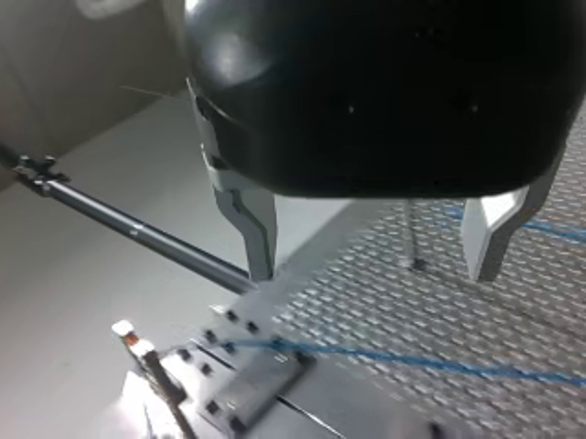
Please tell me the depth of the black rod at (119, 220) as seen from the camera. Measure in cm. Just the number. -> 82.0
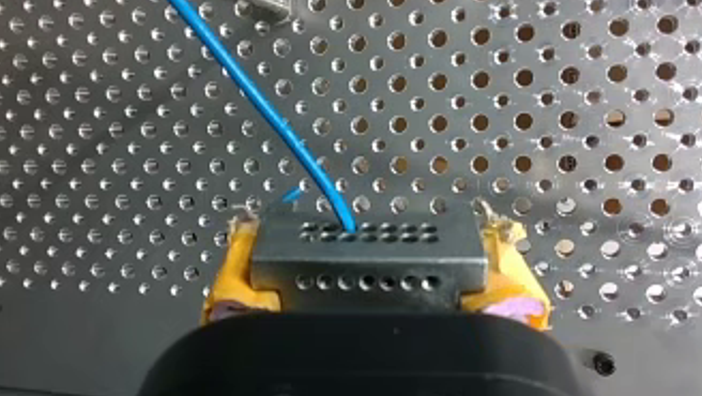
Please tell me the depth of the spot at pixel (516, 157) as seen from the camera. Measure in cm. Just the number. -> 30.3
